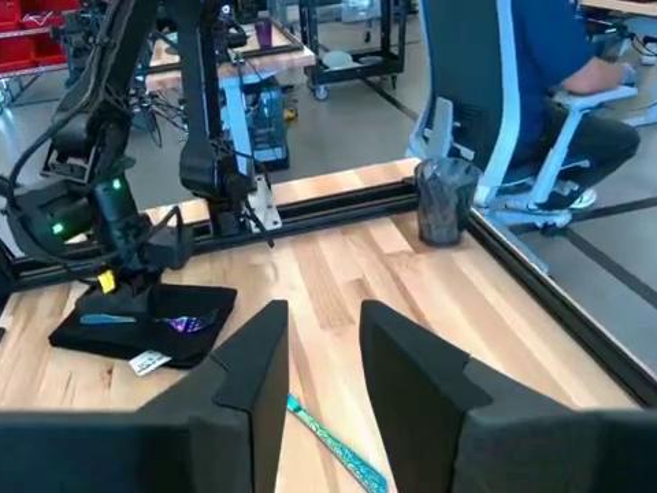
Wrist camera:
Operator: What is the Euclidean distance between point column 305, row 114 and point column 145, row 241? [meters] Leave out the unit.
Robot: 3.376
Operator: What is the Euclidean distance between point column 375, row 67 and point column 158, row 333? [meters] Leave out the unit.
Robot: 3.989
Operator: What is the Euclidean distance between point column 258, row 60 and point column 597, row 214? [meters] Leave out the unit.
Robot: 1.796
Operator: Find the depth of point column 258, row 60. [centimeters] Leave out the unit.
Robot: 210.0
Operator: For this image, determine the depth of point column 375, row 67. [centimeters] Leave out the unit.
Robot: 408.3
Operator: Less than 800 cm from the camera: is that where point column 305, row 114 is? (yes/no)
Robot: yes
